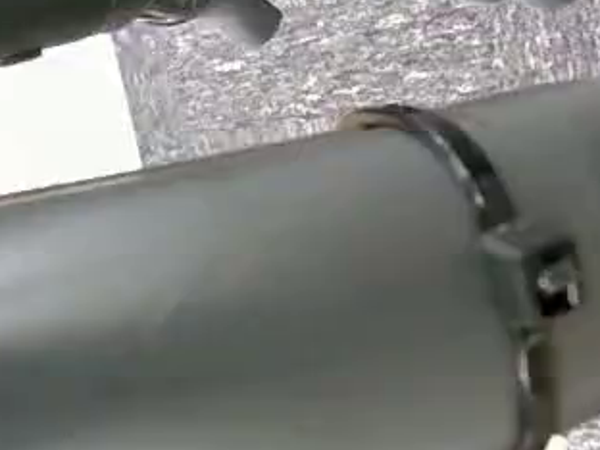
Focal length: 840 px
Which one is deeper in the image, point (141, 95) or point (306, 66)?
point (141, 95)
Which one is deeper in the image, point (324, 62) or point (214, 135)?
point (214, 135)
How far would I have to move to get from point (324, 62) to point (214, 135) in a straight line? (in centimetres) Round it. Number only.
18
How much is the distance from point (141, 95) to point (306, 66)? (in centimetres) Round it. Number only.
27
